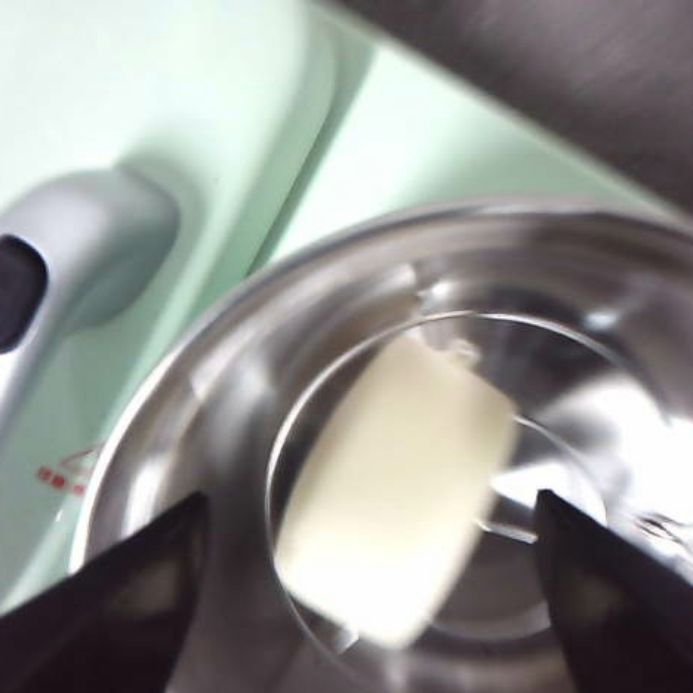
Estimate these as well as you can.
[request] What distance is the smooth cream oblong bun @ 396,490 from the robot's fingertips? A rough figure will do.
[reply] It's 1 centimetre.
